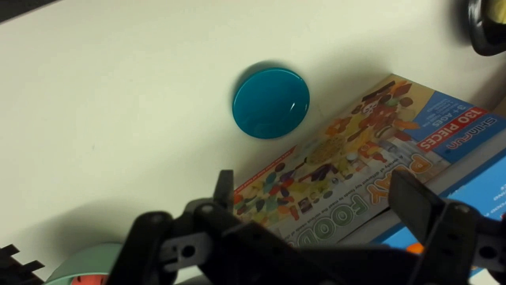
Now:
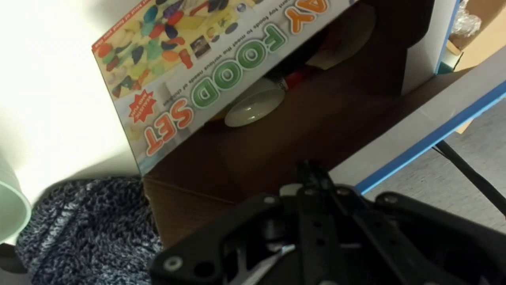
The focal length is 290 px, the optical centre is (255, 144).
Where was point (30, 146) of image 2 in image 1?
hidden
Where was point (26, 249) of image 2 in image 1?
out of view
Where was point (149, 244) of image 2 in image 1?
out of view
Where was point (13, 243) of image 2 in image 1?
out of view
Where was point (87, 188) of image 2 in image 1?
out of view
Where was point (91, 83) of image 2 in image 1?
hidden
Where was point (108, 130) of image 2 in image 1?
hidden
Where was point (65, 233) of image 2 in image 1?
out of view
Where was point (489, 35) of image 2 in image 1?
out of view
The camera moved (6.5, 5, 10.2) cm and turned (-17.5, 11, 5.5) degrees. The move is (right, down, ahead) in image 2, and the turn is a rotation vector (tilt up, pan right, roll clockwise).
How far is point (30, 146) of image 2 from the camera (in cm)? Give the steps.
In image 1: hidden, so can't triangulate
Depth ≈ 38.7 cm
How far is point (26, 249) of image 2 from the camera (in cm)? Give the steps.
In image 1: out of view, so can't triangulate
Depth ≈ 44.3 cm
